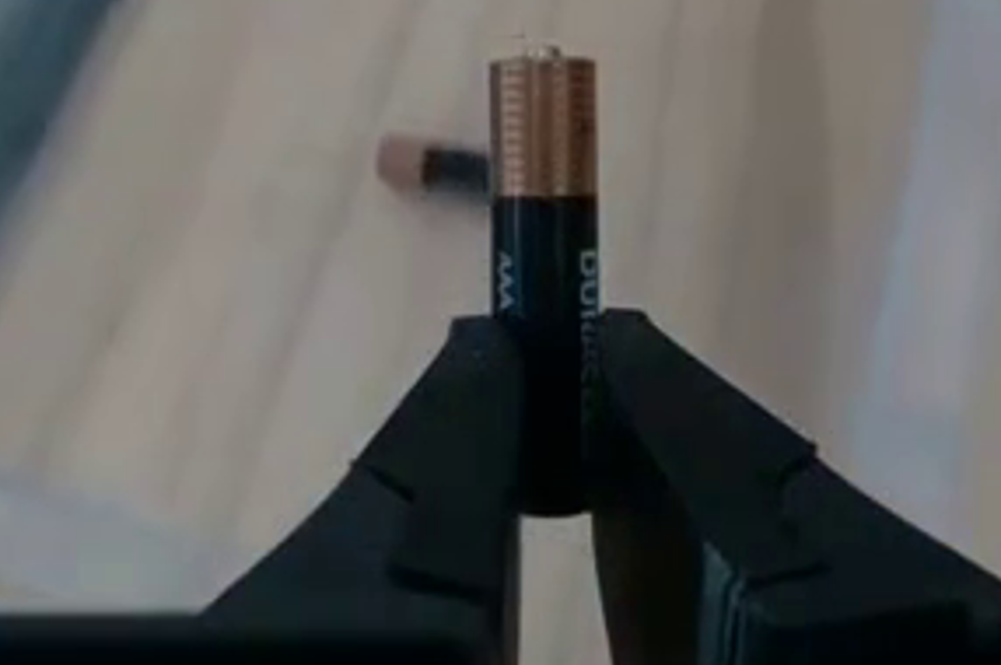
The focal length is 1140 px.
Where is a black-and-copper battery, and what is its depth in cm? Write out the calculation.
Location: (540, 82)
Endpoints: (544, 50), (544, 512)
Size in pixels = 512 - 50 = 462 px
Real size: about 4.4 cm
Distance from the camera = focal length * real size / size in pixels = 1140 * 4.4 / 462 = 10.9 cm
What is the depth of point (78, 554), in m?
0.147
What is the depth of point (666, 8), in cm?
36.5
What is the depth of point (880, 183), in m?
0.308
